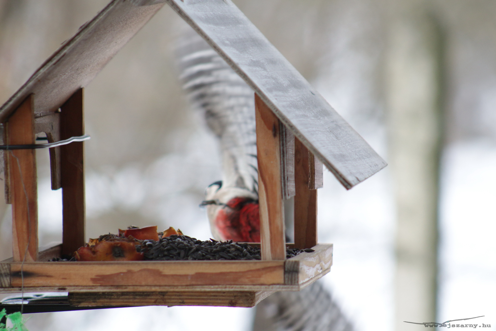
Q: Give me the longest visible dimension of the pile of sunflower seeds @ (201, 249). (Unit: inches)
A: About 7.0 in
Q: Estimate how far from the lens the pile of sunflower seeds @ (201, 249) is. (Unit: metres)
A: About 0.697 m
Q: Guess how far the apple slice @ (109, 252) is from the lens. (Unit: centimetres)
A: About 69.2 cm
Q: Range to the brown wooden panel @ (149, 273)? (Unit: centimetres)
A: About 65.8 cm
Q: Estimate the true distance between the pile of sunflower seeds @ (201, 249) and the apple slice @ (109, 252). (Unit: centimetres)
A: About 9.0 cm
